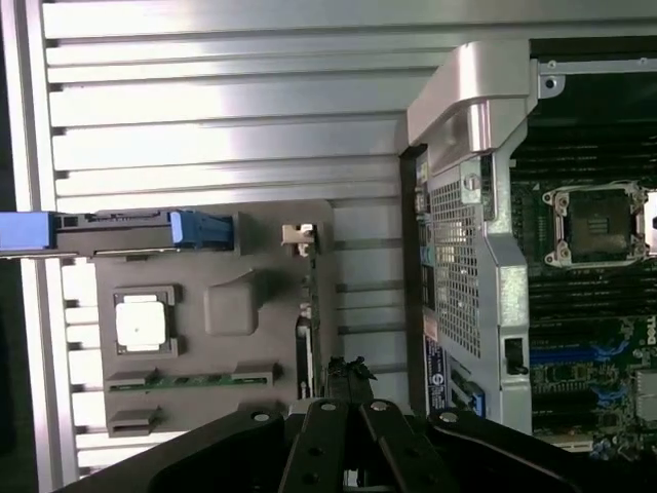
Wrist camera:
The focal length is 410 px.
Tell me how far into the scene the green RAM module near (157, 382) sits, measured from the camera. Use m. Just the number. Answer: 0.354
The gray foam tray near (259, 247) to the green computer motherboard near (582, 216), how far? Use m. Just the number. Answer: 0.297
